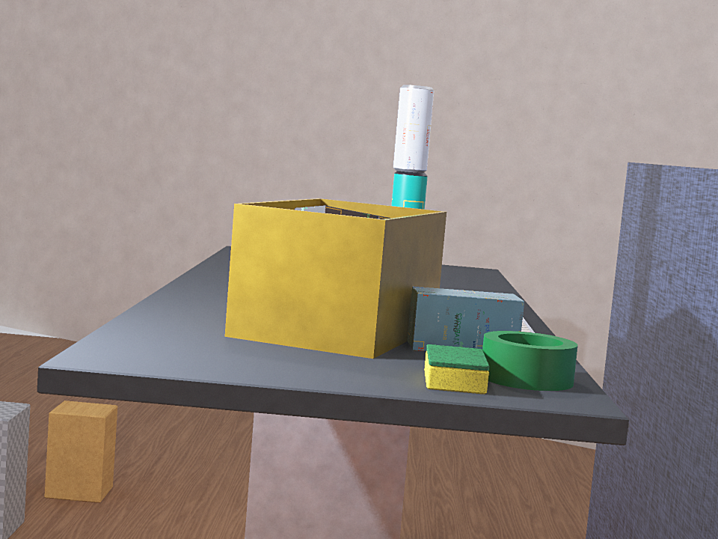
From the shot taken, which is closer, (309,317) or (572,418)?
(572,418)

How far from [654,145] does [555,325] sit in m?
0.845

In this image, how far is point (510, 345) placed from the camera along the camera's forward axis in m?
1.257

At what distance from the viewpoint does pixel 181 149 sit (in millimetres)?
5536

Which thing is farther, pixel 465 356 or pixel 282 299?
pixel 282 299

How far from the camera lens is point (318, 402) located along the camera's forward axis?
1163 millimetres

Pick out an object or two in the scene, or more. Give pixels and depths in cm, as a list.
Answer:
- sponge (456,369): 120.8 cm

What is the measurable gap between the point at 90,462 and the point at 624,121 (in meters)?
2.476

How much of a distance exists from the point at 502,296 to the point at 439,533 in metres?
2.150

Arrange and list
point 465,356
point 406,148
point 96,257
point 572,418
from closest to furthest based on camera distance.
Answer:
point 572,418 < point 465,356 < point 406,148 < point 96,257

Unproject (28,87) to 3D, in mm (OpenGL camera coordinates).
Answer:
(-1778, 976, -5987)

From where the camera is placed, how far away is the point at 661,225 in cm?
214.2

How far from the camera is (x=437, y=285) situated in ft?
5.305

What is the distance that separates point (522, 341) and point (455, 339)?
4.65 inches

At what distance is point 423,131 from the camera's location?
173.3 centimetres

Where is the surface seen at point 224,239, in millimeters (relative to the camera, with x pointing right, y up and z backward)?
(-657, 145, -5446)

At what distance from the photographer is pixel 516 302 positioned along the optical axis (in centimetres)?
143.4

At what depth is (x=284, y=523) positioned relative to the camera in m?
2.894
